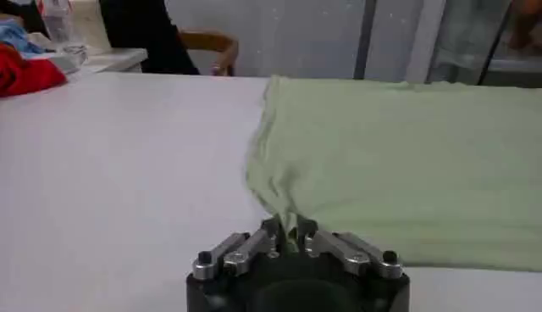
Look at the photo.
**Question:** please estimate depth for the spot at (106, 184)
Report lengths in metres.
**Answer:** About 0.253 m from the camera.

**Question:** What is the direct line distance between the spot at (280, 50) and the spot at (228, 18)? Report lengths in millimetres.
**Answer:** roughly 371 mm

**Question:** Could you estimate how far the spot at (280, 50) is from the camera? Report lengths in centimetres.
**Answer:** The spot at (280, 50) sits about 177.7 cm away.

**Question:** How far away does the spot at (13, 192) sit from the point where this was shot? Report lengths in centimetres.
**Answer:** Looks like 24.1 cm.

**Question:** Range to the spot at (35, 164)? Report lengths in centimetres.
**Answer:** 27.7 cm or so.

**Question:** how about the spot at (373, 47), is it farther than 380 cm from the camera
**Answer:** No

